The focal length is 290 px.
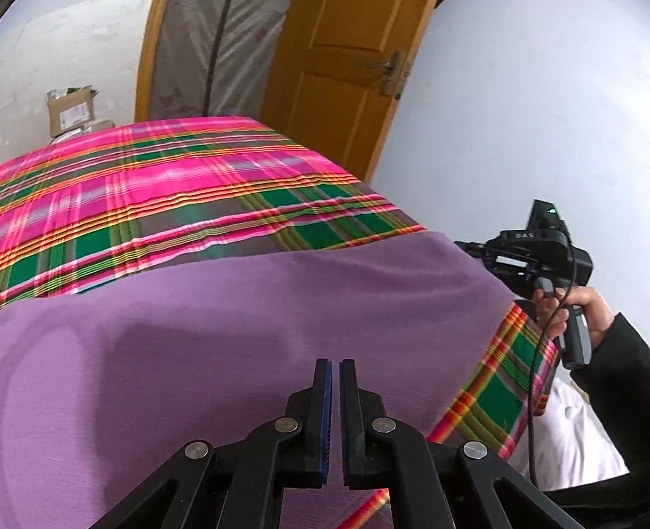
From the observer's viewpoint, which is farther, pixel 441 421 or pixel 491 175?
pixel 491 175

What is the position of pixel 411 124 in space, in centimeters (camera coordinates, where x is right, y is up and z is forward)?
(37.8, 63.7, 115.4)

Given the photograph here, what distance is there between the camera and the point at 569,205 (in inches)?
28.26

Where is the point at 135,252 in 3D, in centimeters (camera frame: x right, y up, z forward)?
(-15.0, 1.3, 19.4)

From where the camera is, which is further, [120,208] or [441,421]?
[120,208]

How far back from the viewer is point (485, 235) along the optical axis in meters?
1.02

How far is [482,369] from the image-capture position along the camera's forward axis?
0.596 ft

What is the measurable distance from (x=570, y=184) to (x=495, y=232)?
371mm

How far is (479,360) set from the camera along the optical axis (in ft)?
0.61

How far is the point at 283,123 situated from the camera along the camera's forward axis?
149.8 centimetres

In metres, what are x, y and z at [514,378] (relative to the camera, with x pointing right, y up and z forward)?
(0.151, -0.088, 0.181)

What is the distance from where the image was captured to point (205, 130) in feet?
1.58

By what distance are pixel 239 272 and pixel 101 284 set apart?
10.8 centimetres

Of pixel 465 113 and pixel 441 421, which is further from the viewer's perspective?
pixel 465 113

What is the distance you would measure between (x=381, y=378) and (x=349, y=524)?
0.275ft

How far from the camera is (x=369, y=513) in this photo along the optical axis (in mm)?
96

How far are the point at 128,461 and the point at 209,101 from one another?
5.939ft

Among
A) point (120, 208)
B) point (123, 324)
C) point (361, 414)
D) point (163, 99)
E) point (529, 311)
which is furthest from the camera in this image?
point (163, 99)

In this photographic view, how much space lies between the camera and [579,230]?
70.4 centimetres

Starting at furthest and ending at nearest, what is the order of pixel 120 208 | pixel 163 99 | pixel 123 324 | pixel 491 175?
pixel 163 99, pixel 491 175, pixel 120 208, pixel 123 324

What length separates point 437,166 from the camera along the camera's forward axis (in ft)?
3.65

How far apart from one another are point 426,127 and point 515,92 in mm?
432

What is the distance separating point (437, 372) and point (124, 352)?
0.606 feet
